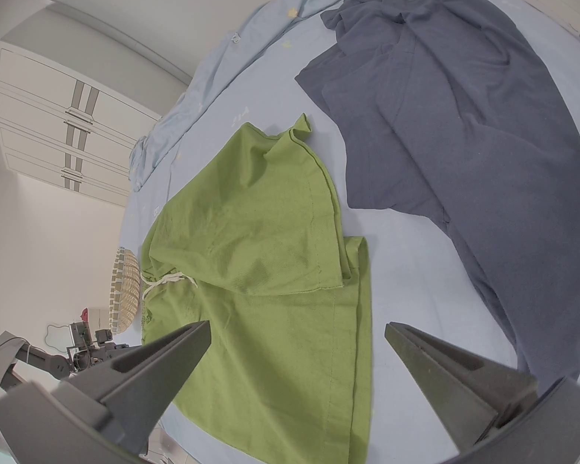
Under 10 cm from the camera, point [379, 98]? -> Nope.
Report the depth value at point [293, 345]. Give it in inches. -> 6.5
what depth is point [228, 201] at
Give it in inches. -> 10.6
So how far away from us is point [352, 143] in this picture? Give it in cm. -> 18.3
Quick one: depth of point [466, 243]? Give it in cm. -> 10.0
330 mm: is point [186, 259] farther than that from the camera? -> Nope.
